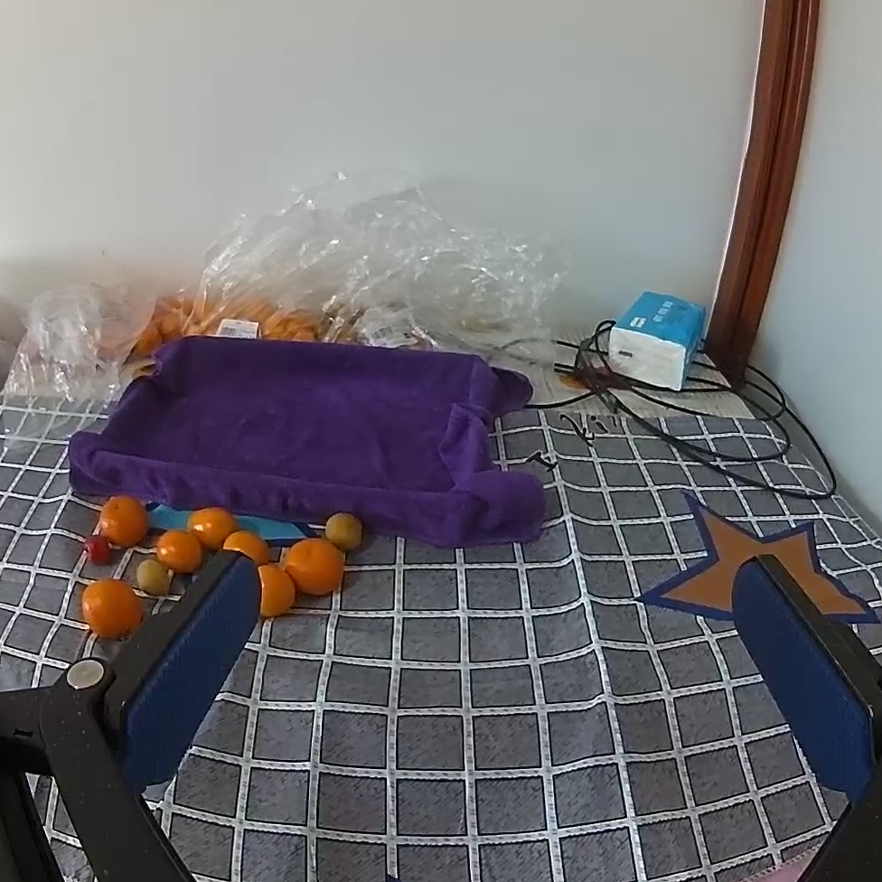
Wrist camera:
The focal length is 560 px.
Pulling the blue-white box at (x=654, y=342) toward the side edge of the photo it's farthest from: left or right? left
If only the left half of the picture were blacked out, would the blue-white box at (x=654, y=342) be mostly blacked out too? no
